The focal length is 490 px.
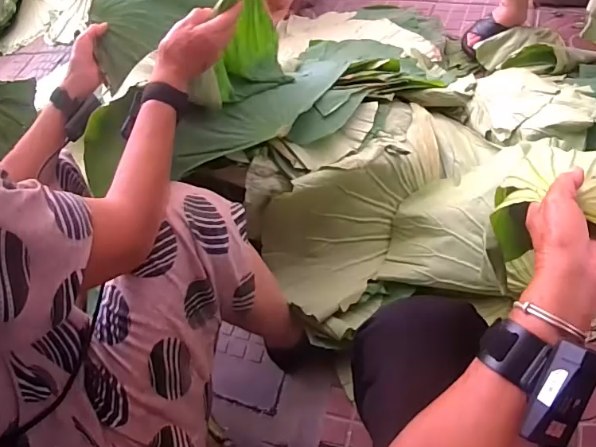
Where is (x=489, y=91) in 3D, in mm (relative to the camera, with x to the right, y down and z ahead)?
(380, -268, 901)

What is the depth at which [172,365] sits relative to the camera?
54.2 centimetres

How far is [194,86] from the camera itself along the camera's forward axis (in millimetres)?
656

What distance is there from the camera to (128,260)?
0.507 meters

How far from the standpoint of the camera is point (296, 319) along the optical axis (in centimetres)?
77.5

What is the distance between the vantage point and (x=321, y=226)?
0.811 metres

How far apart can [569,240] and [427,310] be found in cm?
11.6

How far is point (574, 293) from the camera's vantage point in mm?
287

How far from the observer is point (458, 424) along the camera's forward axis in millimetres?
291

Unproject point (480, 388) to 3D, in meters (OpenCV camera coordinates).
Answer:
(0.111, 0.112, 0.295)

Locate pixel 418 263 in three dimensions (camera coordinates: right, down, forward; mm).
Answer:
(197, 65, 787)

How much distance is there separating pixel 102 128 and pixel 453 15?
1025 mm

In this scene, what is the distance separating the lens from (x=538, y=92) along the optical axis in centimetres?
83.7

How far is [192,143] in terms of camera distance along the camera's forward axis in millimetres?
710

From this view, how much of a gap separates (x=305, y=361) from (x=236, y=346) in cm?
16.4
